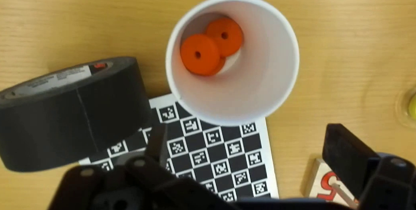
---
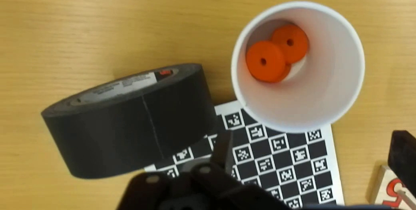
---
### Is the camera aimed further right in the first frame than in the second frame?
Yes

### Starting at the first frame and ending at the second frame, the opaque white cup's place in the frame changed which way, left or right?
Right

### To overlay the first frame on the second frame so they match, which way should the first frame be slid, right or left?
Right

